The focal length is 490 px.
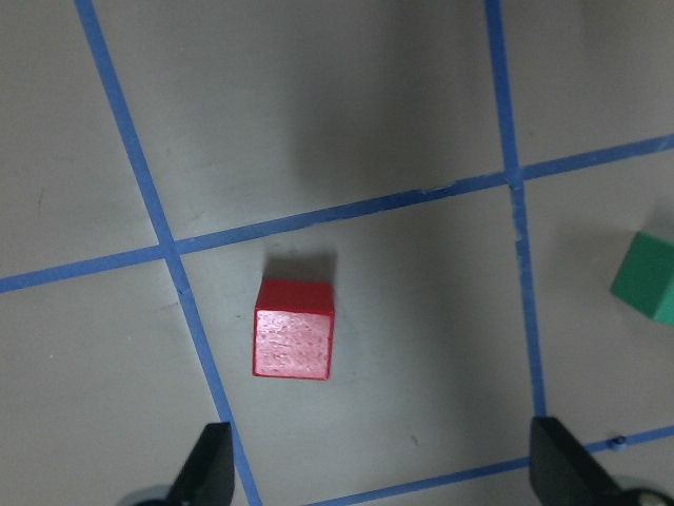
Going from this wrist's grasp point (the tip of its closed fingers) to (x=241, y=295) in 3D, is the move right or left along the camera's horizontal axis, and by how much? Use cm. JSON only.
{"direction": "left", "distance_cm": 8.1}

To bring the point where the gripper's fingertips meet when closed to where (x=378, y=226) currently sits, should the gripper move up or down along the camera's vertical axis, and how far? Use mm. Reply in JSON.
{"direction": "up", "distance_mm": 77}

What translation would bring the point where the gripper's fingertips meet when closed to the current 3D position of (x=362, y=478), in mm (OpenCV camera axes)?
(6, 124, 236)

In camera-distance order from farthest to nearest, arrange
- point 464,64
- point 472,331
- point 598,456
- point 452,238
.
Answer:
1. point 598,456
2. point 472,331
3. point 452,238
4. point 464,64

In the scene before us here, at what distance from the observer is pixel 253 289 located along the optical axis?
0.34 m

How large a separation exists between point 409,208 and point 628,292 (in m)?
0.16

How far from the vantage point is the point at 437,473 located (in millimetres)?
400

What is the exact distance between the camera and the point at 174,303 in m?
0.34

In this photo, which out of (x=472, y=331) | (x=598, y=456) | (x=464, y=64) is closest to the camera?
(x=464, y=64)

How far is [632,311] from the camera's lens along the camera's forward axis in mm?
364

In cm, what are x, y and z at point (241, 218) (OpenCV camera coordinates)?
(-6.5, -2.4, 32.5)

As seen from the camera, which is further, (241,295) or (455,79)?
(241,295)

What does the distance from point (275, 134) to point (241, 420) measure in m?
0.21

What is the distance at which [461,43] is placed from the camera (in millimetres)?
299

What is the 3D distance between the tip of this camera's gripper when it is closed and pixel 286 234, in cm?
19.1

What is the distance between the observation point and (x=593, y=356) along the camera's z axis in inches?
14.73

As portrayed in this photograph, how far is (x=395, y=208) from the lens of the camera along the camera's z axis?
0.33m

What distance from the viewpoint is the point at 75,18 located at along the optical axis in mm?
283

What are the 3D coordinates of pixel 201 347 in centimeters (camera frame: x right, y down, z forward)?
(-10.0, 6.7, 35.2)

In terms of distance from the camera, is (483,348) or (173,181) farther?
(483,348)

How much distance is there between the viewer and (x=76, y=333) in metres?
0.34

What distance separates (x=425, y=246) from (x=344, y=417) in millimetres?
149

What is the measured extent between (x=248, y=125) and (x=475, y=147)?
0.482 feet

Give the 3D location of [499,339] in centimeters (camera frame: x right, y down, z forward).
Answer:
(11.9, 6.3, 36.4)

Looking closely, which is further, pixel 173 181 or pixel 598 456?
pixel 598 456

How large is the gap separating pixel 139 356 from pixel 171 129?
0.16 m

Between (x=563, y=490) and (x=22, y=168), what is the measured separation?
1.099ft
